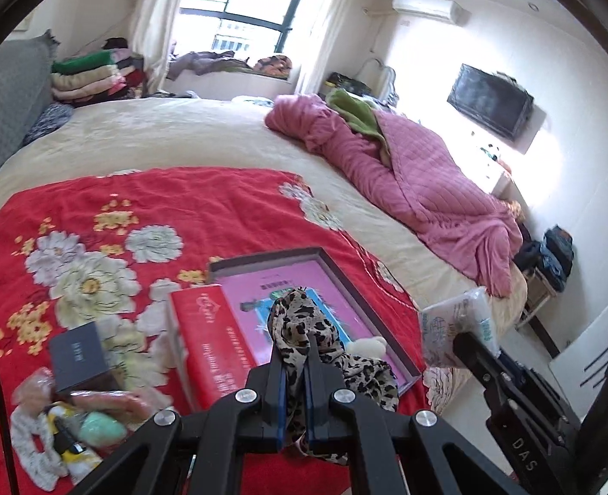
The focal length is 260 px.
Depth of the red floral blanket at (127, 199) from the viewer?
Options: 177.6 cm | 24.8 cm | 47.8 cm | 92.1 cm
47.8 cm
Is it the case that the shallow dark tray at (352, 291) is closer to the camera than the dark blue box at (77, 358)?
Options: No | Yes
No
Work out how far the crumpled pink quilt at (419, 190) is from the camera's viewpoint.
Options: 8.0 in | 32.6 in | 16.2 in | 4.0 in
32.6 in
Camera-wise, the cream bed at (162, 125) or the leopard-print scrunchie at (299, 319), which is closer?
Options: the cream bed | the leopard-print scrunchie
the leopard-print scrunchie
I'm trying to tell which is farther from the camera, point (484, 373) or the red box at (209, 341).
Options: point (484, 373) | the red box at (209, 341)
the red box at (209, 341)
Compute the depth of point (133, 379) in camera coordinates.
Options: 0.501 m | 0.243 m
0.243 m
